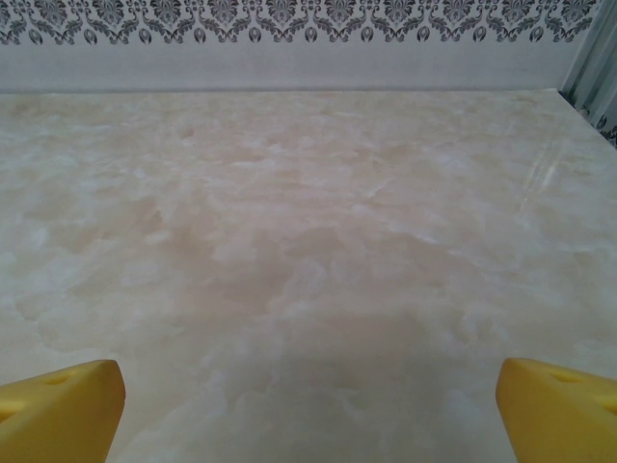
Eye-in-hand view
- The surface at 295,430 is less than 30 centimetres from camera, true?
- Yes
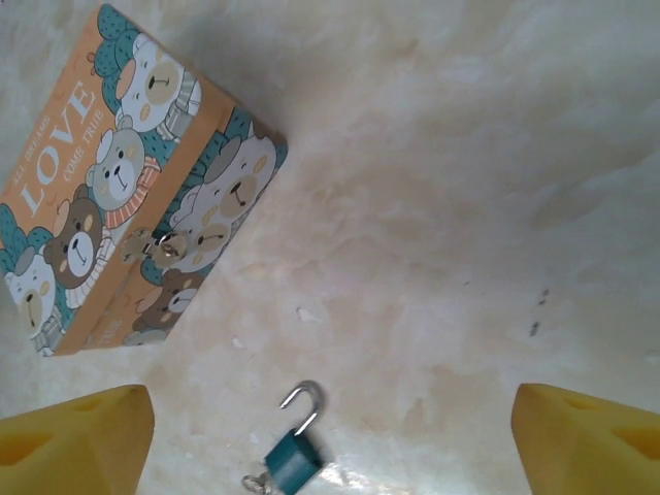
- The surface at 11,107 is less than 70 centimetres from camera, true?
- Yes
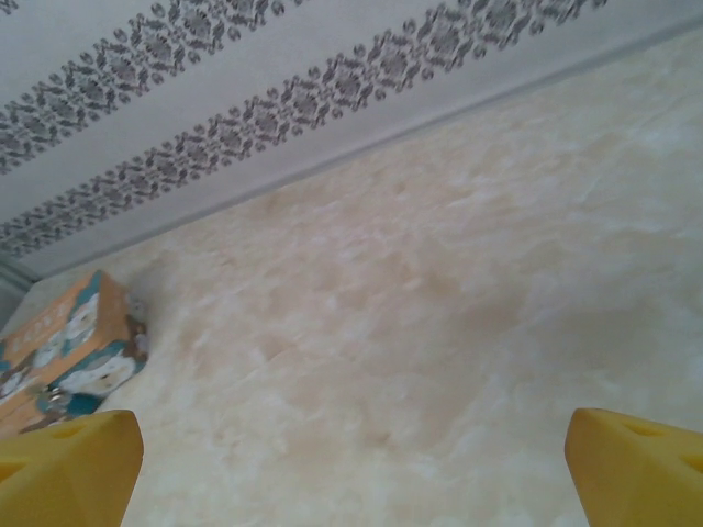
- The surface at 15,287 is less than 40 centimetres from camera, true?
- No
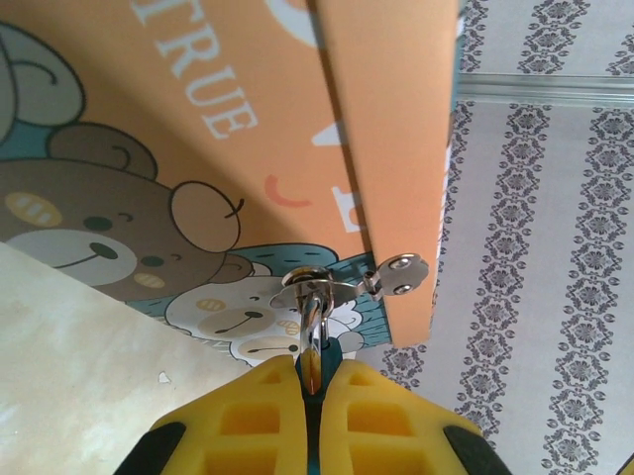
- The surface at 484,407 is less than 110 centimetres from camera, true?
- Yes
